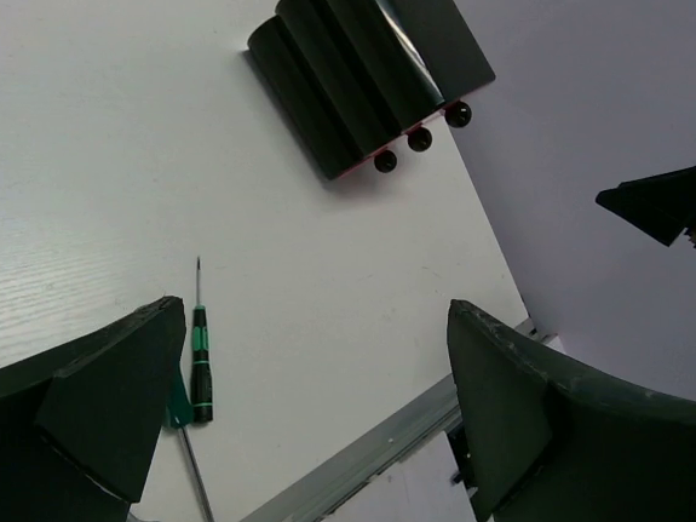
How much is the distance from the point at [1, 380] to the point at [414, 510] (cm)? 51.4
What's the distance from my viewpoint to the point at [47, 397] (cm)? 7.8
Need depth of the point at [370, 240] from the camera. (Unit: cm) 61.0
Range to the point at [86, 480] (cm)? 9.1
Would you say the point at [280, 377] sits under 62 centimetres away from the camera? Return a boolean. True
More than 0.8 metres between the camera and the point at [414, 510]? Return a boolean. False
